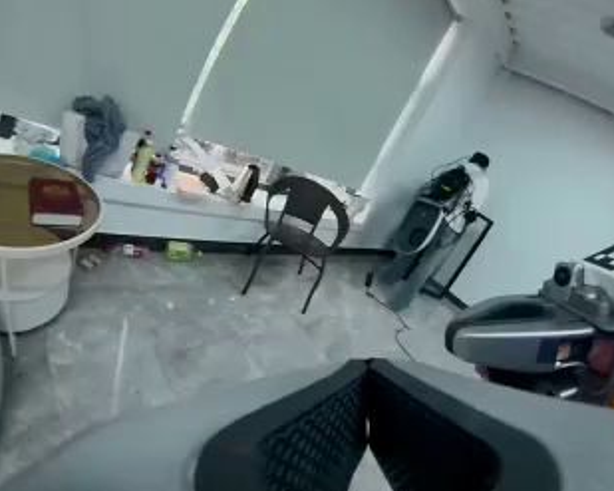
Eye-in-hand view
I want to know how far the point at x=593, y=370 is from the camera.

0.16 m

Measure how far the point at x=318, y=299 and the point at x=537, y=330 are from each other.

1.99 m

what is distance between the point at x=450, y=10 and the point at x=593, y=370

3.11 m

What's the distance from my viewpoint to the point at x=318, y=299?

2.13 m

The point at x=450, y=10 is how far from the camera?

2.04 m

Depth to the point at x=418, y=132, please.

2.56 m

